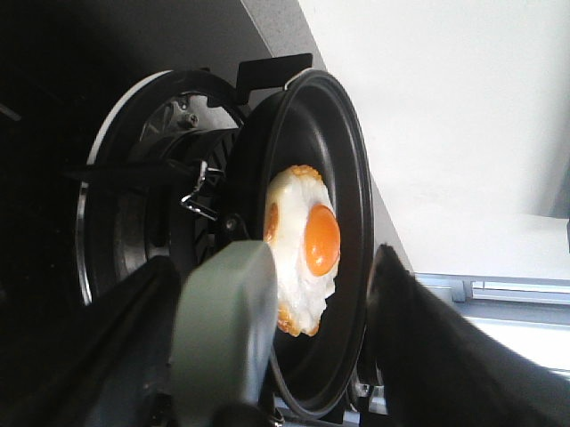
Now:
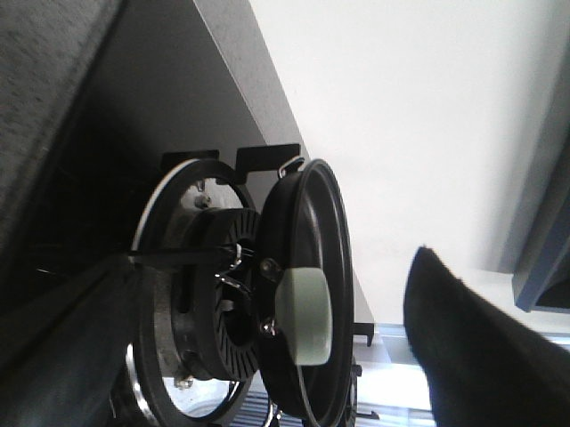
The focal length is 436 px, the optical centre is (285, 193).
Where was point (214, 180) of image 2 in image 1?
[203, 97]
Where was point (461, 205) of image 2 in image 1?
[511, 141]
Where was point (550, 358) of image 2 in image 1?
on the gripper
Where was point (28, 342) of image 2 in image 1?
on the gripper
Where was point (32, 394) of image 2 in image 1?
on the gripper
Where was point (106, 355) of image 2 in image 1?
on the gripper
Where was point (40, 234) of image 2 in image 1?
out of view
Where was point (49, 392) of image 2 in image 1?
on the gripper
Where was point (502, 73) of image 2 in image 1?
out of view
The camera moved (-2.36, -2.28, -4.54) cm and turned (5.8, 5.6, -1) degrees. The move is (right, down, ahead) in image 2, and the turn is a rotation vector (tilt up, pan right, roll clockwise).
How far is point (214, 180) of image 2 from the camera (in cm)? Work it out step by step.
In image 1: (203, 97)
Lens distortion: small
Without the rotation = (203, 97) rotated by (-5.8, -5.6, 1) degrees = (161, 139)
Disparity in x = 161 - 214 = -53 px
Pixels from centre = 161 - 285 = -124 px
Depth = (focal length * move right - pixels from centre * move ahead) / disparity = (436 * (-2.36) - (-124) * (-4.54)) / (-53) = (-1028.96 - 562.96) / (-53) = -1591.92 / (-53) = 30.0 cm
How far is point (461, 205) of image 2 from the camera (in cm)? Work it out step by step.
In image 1: (511, 141)
Lens distortion: small
Without the rotation = (511, 141) rotated by (-5.8, -5.6, 1) degrees = (459, 190)
Disparity in y = 190 - 205 = -15 px
Pixels from centre = 190 - 193 = -3 px
Depth = (focal length * move down - pixels from centre * move ahead) / disparity = (436 * (-2.28) - (-3) * (-4.54)) / (-15) = (-994.08 - 13.62) / (-15) = -1007.7 / (-15) = 67.2 cm
